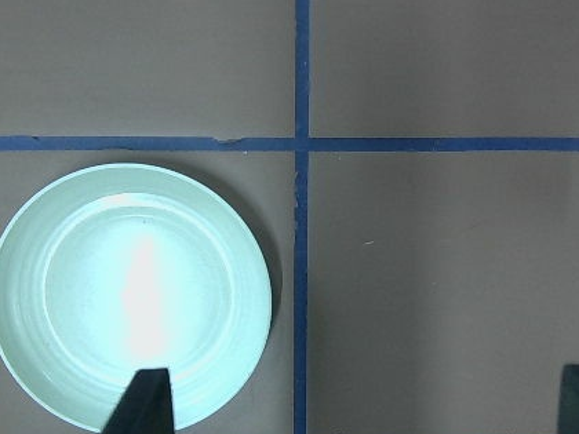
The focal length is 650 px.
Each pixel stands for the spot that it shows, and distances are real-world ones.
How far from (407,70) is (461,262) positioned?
5.86 inches

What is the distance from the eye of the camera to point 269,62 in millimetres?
461

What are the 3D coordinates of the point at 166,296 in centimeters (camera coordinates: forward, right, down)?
(47.9, -9.1, 5.9)

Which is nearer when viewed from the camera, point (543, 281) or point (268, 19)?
point (268, 19)

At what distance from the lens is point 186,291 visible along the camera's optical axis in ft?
1.57

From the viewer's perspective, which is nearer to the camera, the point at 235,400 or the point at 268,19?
the point at 268,19

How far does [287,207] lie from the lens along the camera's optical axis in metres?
0.48

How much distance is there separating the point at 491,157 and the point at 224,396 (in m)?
0.26

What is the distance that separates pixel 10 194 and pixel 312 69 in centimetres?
23.5

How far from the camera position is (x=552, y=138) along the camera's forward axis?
0.47 m

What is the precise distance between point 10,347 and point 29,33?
0.22 meters

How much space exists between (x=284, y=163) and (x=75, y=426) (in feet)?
0.85

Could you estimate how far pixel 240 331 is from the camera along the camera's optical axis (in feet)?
1.56

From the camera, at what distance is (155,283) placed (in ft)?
1.56

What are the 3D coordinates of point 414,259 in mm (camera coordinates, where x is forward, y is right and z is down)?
(484, 94, 32)

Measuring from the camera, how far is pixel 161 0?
454 millimetres

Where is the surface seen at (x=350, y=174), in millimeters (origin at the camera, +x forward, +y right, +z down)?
(474, 45, -31)

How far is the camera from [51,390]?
0.47m

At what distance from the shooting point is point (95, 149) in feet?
1.54

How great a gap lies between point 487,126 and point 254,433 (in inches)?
11.60
